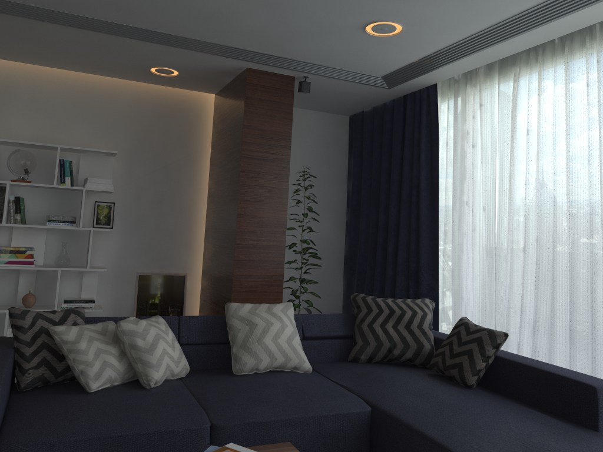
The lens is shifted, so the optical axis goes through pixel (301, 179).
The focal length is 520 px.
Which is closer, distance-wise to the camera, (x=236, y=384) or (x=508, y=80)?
(x=236, y=384)

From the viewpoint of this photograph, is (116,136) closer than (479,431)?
No

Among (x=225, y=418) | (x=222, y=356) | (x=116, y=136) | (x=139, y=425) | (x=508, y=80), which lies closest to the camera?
(x=139, y=425)

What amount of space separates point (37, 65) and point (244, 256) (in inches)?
105

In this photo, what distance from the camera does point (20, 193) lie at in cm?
472

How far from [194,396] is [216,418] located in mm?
316

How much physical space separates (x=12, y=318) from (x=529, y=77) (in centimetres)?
364

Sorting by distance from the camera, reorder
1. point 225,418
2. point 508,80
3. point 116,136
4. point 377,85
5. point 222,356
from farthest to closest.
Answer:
point 116,136
point 377,85
point 508,80
point 222,356
point 225,418

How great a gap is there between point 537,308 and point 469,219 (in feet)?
3.04

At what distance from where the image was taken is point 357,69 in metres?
4.37

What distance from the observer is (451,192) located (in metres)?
4.52

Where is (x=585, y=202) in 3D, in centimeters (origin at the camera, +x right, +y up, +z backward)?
(183, -15, -336)

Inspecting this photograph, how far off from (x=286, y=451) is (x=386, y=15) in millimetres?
2536

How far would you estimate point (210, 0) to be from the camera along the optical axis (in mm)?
3219

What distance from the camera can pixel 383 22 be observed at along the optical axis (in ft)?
11.1

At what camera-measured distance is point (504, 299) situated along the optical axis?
3879 millimetres

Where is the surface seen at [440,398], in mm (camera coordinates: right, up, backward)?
(716, -1132, -2685)

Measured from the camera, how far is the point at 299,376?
119 inches

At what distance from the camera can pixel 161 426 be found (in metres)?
2.20

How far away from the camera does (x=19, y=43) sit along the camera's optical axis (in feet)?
13.7

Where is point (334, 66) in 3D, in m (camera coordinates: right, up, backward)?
(0.27, 0.94, -4.33)

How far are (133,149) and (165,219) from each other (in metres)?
0.77

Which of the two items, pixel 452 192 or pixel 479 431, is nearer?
pixel 479 431
